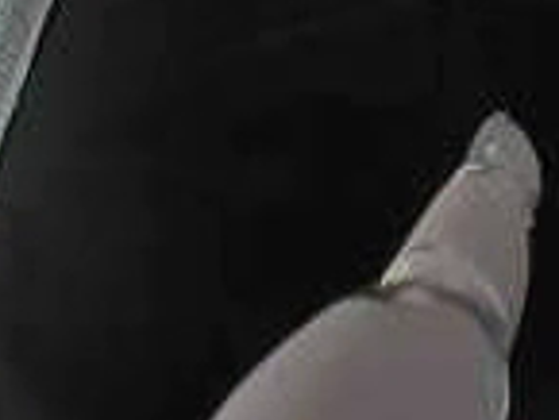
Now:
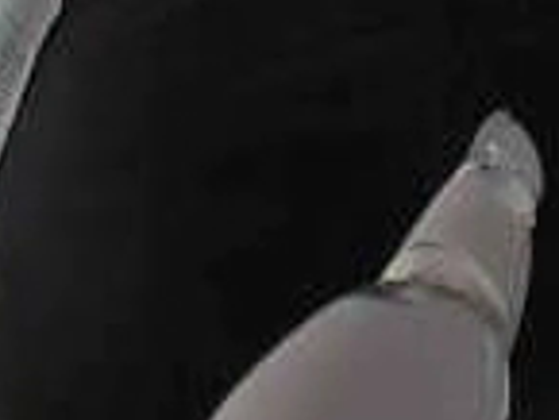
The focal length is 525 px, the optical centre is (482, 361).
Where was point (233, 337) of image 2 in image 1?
[243, 294]
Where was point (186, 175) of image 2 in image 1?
[196, 136]
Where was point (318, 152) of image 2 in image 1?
[327, 112]
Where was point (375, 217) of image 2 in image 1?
[384, 176]
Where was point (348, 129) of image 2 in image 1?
[358, 89]
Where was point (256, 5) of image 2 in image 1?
out of view
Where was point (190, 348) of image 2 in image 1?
[201, 306]
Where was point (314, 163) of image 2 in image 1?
[323, 123]
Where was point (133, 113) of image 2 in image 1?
[141, 76]
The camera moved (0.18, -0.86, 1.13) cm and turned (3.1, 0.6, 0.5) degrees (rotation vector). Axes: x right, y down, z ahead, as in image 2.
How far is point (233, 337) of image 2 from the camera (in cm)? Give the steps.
Same point in image 1: (243, 294)
Lens distortion: too large to triangulate
Depth by eye ≈ 73.1 cm
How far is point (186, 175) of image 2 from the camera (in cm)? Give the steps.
Same point in image 1: (196, 136)
Lens distortion: too large to triangulate
Depth by eye ≈ 84.3 cm
